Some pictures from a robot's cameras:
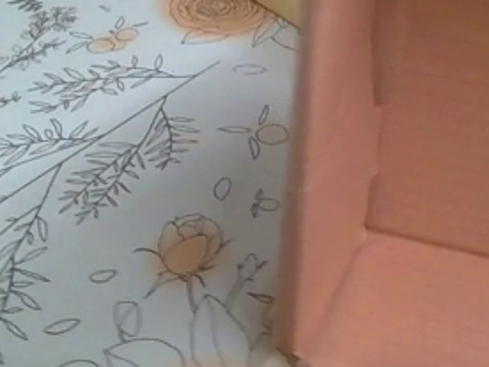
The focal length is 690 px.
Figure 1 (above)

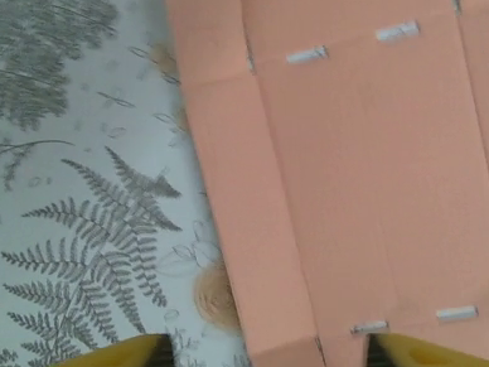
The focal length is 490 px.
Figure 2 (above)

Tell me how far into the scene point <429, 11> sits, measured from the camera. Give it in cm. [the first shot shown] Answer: The depth is 12.5cm.
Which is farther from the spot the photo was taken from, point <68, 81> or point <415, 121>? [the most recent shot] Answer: The farther one is point <68, 81>.
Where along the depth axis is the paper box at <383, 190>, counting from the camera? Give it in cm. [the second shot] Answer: That's 24.6cm.
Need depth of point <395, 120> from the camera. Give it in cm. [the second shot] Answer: Depth: 24.0cm.
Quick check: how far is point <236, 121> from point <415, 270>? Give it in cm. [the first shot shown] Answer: Close to 7.5cm.
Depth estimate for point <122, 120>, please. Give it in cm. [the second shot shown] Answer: The camera is 27.0cm from point <122, 120>.
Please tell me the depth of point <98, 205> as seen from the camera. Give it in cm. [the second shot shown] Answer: 28.1cm from the camera.
